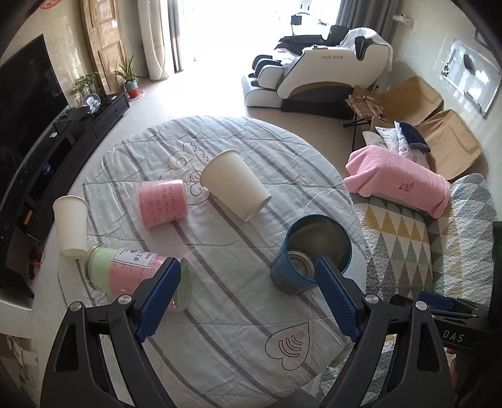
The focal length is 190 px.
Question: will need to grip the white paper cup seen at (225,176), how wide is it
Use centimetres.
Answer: About 5.9 cm.

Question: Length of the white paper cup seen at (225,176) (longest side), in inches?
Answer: Around 3.6 in, longest side.

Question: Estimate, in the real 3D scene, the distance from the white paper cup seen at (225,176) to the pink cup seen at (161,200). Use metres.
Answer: About 0.092 m.

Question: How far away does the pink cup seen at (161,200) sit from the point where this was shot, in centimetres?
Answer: 23.6 cm from the camera.

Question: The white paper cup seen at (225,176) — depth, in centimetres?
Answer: I'd say 25.4 cm.

